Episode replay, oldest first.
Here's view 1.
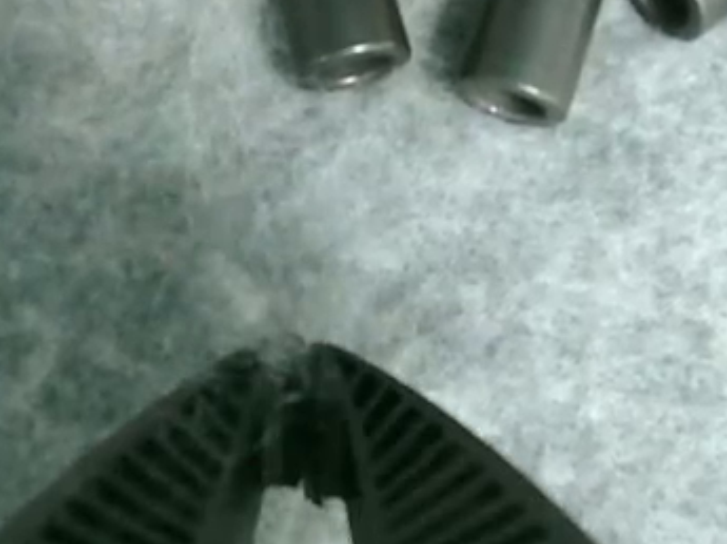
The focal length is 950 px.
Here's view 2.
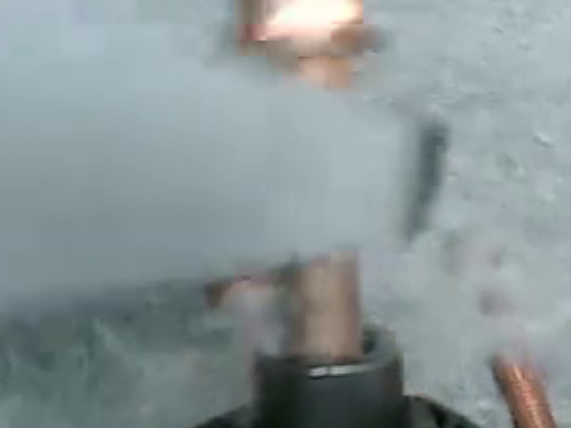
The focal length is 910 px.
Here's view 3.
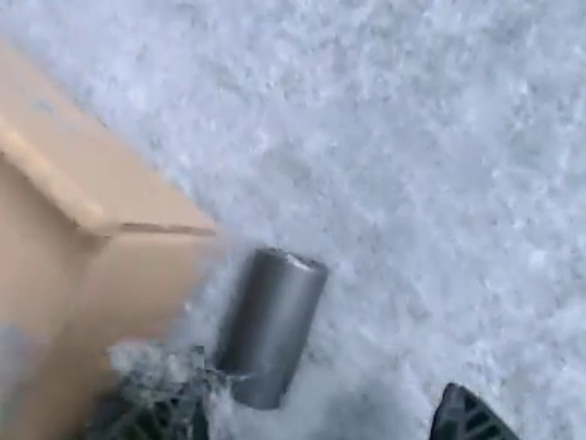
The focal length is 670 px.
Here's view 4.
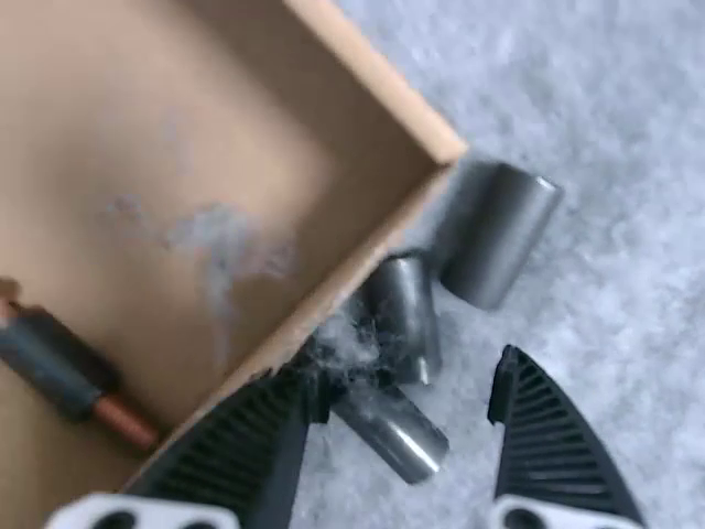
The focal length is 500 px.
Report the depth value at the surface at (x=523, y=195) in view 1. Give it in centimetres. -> around 14 centimetres
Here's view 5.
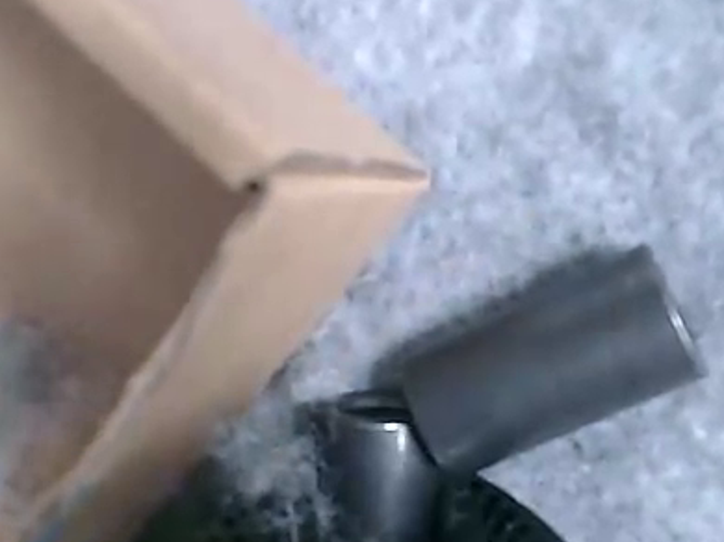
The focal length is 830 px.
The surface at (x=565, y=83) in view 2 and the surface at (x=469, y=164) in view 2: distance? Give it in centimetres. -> around 9 centimetres
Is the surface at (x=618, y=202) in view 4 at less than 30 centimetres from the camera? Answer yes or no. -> yes
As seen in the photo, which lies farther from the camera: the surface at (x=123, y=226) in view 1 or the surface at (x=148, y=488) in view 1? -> the surface at (x=123, y=226) in view 1
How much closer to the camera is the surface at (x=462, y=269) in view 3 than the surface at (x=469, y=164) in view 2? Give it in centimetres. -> 19 centimetres
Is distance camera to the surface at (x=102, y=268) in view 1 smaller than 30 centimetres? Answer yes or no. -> yes
